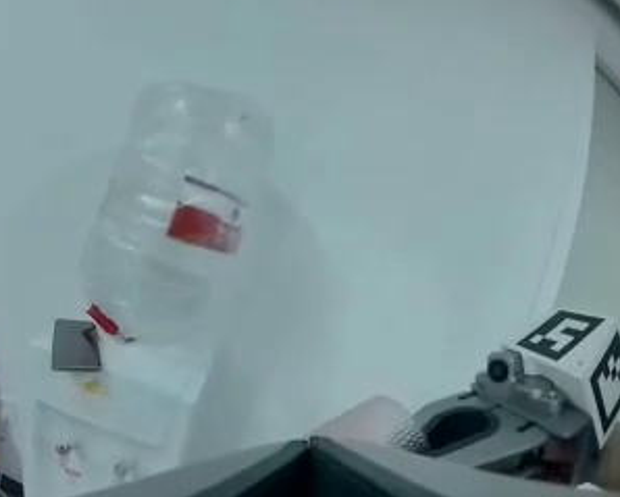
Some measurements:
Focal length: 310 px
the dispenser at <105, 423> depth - 411 millimeters
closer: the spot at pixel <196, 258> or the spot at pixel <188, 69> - the spot at pixel <196, 258>
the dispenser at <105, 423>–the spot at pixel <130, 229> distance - 322 millimeters
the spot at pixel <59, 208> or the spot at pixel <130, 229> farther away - the spot at pixel <59, 208>
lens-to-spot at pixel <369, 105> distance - 825 millimeters
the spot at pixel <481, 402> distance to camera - 205 millimeters
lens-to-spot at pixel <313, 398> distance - 787 millimeters
